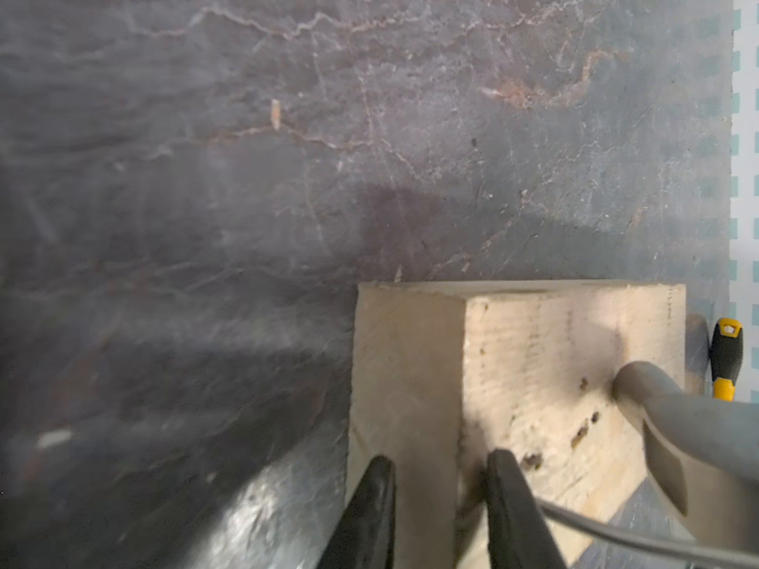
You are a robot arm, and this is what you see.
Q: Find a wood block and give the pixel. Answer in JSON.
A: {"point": [546, 345]}
